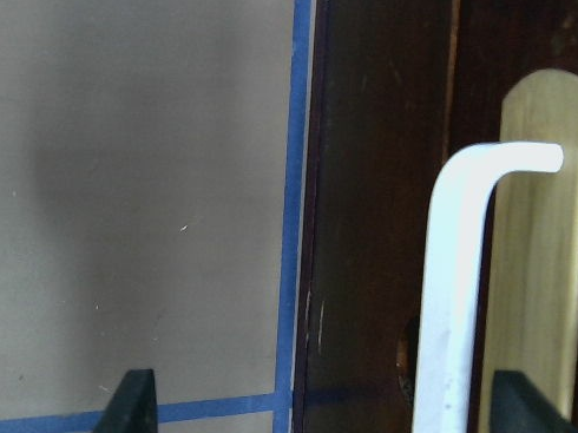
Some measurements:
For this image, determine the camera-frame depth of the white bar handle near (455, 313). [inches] 5.6 in.
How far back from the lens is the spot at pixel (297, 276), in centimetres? 31.1 cm.
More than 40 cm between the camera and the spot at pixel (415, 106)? No.
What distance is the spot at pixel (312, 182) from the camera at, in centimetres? 29.8 cm.
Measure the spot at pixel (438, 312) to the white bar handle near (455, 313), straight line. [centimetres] 0.5 cm.
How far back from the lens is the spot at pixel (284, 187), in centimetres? 30.1 cm.
